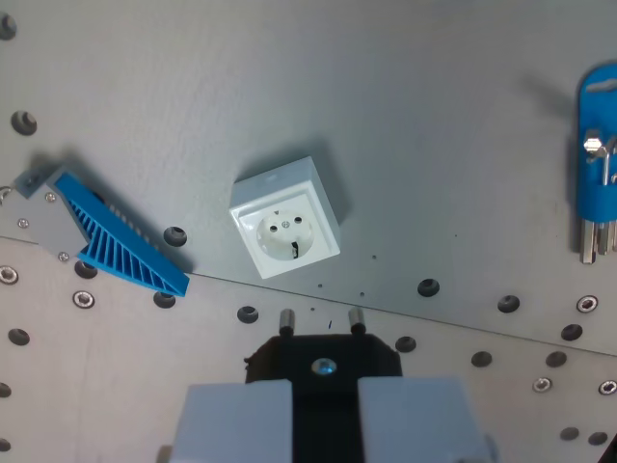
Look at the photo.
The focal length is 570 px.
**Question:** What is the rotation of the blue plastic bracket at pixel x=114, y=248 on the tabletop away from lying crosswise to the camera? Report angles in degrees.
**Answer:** 47

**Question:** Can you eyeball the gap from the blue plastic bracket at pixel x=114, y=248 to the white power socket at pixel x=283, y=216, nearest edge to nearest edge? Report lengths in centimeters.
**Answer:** 7

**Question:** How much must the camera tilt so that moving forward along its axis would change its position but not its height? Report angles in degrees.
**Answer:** 63

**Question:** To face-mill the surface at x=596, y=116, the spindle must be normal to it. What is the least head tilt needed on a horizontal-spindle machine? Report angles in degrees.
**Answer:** 57

